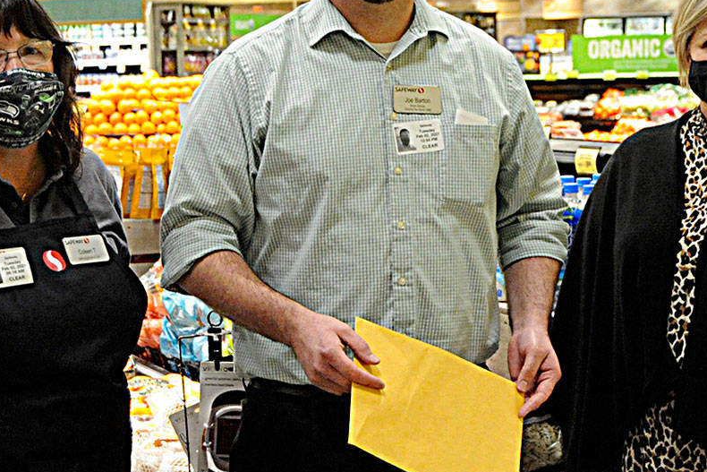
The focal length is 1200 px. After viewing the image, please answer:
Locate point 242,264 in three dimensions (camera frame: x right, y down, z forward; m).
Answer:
(-0.18, 0.05, 1.94)

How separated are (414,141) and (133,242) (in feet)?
10.6

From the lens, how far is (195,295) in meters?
1.98

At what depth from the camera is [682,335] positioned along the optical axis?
2.19 meters

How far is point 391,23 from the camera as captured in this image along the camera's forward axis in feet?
6.72

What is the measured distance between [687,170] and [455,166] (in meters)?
0.50

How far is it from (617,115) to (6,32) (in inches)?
267

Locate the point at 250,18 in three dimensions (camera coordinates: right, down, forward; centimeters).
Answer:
(-143, -300, 1642)

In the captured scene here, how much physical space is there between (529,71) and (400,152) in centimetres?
1375

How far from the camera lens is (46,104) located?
2.18 meters

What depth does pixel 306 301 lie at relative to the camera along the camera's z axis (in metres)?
2.00

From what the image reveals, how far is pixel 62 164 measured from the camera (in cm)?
230

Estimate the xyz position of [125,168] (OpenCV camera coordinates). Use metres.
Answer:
(-1.10, -0.32, 5.77)

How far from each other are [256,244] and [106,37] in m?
12.8

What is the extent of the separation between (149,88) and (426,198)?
306 inches

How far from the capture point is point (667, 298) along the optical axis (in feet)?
7.20

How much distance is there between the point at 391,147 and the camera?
201 cm

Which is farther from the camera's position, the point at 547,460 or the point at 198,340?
the point at 198,340

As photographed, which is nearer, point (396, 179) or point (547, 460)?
point (396, 179)

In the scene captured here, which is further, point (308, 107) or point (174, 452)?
point (174, 452)

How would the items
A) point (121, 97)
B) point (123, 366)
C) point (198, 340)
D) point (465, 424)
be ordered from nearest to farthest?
point (465, 424)
point (123, 366)
point (198, 340)
point (121, 97)

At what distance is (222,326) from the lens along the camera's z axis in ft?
10.3

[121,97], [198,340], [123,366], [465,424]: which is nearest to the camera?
[465,424]
